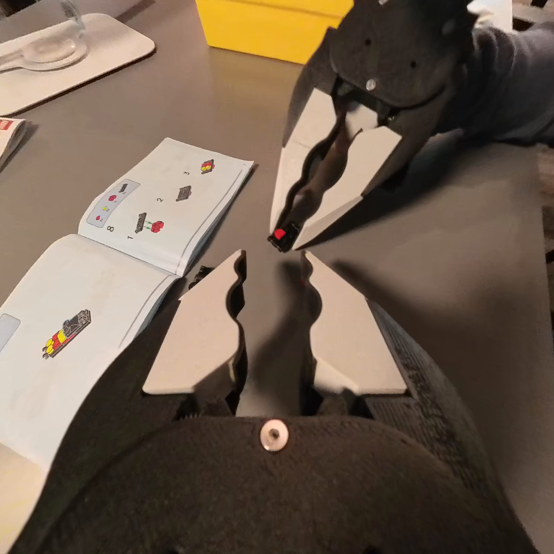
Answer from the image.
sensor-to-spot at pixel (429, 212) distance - 21.3 centimeters
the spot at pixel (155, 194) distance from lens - 20.9 centimeters
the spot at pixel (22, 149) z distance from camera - 24.1 centimeters
